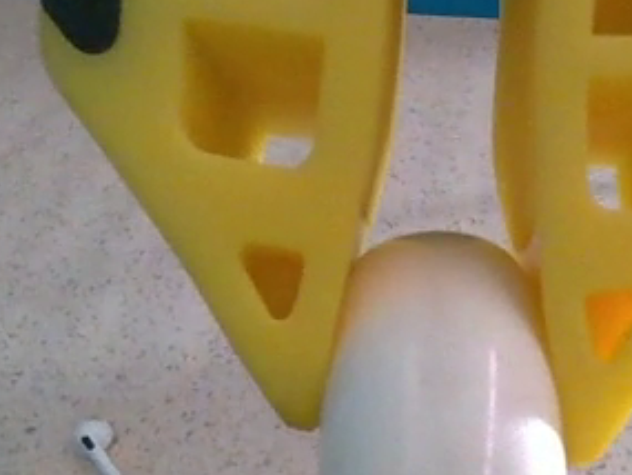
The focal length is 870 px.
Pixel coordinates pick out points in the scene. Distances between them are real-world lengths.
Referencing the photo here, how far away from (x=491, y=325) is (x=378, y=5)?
0.026 metres

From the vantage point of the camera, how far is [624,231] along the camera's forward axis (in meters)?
0.065

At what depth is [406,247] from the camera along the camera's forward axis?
76 mm

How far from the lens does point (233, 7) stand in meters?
0.065

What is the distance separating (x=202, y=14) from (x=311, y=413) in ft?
0.109

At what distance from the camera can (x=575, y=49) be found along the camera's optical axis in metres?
0.062

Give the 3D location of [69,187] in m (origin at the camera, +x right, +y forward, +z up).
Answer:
(-0.138, 0.524, 0.029)

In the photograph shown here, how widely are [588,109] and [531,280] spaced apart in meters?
0.015

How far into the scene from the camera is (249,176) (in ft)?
0.222

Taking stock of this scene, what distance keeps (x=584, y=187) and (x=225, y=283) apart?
29 millimetres

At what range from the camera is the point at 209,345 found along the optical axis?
42.2 cm

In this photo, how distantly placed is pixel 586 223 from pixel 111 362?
1.238 ft

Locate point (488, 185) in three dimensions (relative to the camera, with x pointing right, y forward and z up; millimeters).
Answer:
(100, 492, 30)

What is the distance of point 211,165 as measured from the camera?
6.8 centimetres

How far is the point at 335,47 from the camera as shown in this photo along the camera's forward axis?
0.064 meters

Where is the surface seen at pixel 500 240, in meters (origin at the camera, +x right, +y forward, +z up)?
(0.099, 0.454, -0.002)

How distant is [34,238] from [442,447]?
459mm

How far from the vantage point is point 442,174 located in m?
0.502
